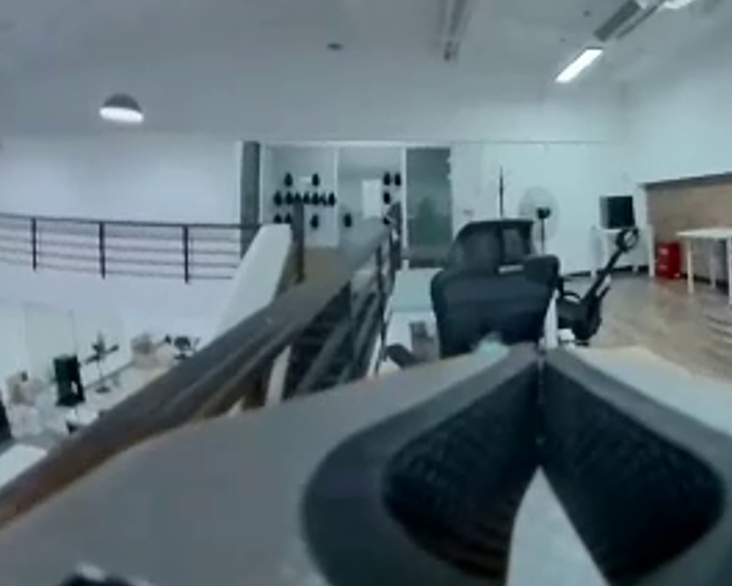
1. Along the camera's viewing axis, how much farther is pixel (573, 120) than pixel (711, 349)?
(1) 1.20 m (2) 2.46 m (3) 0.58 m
2
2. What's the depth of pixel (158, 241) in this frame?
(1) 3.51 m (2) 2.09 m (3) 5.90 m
3
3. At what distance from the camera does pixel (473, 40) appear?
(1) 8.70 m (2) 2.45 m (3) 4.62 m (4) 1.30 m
3
